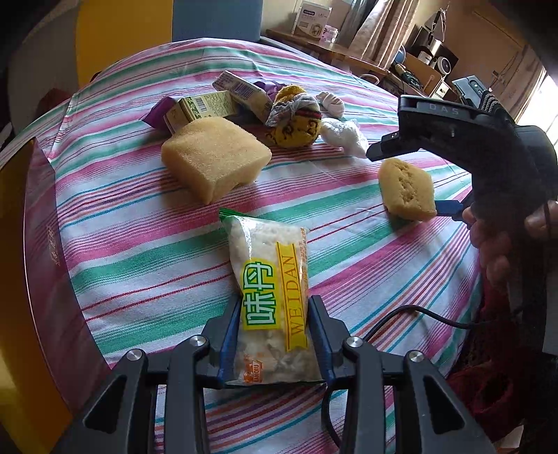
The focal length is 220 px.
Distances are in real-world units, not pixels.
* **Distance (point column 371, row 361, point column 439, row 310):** 14.8 cm
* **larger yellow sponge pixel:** column 215, row 162
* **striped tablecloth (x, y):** column 139, row 251
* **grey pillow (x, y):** can't see any grey pillow
